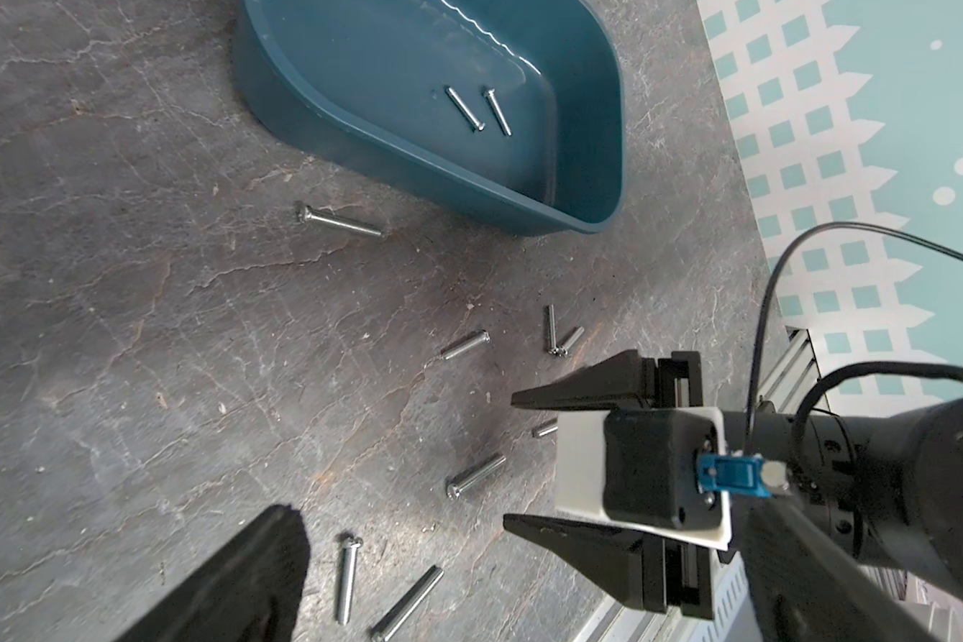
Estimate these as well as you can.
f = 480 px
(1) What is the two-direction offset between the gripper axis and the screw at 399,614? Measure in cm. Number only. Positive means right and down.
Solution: (-5.7, 16.0)
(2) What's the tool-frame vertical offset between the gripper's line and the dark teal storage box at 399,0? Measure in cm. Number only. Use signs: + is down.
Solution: -8.9
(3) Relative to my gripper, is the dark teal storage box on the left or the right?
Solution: left
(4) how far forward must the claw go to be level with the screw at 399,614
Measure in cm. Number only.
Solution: 7.4
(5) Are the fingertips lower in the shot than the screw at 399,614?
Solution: no
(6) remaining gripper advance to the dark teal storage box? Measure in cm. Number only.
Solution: 27.7
